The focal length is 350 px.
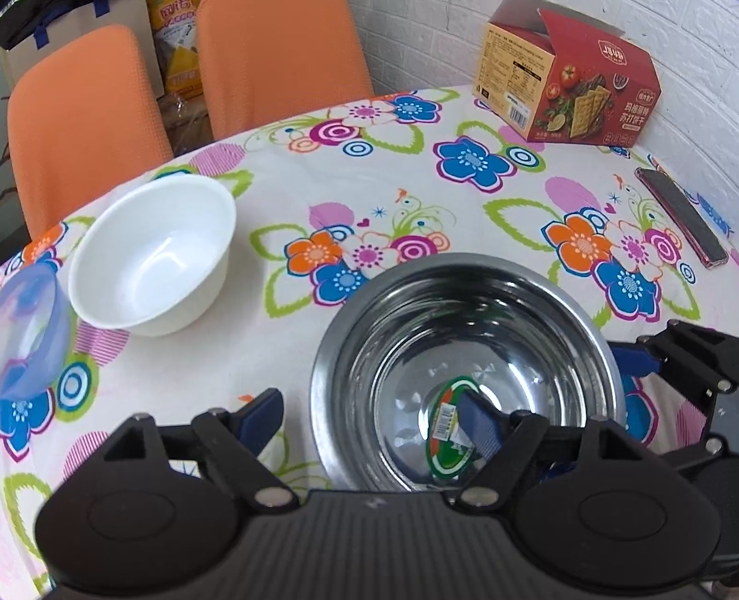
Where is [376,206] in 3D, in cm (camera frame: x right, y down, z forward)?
(0.5, -6.9, 25.5)

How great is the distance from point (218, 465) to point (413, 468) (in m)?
0.103

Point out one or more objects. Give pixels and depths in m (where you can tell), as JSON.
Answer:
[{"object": "white bowl", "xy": [156, 260], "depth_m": 0.212}, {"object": "phone", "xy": [681, 218]}, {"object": "steel bowl", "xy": [509, 317], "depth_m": 0.168}, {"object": "clear blue bowl", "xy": [24, 336]}, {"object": "red cracker box", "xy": [570, 81], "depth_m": 0.266}]

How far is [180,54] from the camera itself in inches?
27.43

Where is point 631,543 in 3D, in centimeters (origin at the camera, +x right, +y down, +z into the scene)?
(4.5, 4.2, 3.6)

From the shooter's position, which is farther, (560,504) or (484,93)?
(484,93)

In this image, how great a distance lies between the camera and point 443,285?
0.162 meters

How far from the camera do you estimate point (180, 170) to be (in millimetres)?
279

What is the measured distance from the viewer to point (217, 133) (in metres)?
0.622

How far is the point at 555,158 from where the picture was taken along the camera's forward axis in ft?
1.045

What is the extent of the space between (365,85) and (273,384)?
0.778 meters

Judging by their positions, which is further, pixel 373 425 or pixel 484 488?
pixel 373 425

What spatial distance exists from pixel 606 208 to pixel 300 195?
286 millimetres

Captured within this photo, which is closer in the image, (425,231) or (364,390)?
(364,390)

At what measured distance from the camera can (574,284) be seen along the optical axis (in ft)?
0.738

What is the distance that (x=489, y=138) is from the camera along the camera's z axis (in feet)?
1.072

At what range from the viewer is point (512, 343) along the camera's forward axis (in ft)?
0.560

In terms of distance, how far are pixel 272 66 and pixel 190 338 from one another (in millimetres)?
674
